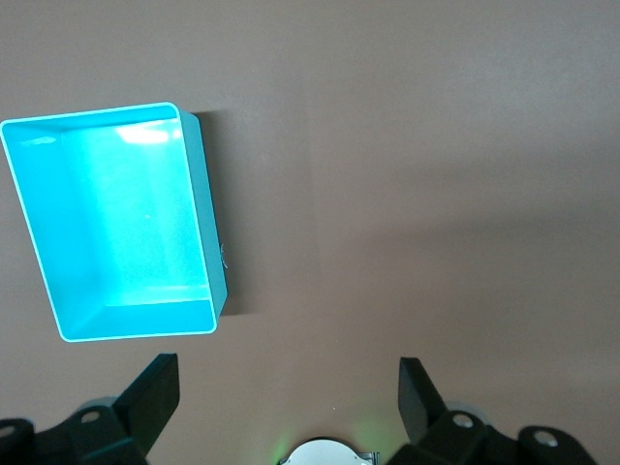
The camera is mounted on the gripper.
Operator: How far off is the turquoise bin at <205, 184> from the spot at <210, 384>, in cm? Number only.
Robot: 36.8
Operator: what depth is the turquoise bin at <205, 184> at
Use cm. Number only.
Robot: 57.4
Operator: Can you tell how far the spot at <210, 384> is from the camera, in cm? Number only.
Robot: 68.6
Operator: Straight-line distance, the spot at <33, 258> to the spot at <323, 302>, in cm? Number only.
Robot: 50.0
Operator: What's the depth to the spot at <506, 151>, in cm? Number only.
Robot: 56.2
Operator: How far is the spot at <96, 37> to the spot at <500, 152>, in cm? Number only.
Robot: 62.1
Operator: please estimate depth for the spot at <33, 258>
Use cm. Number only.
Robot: 63.5
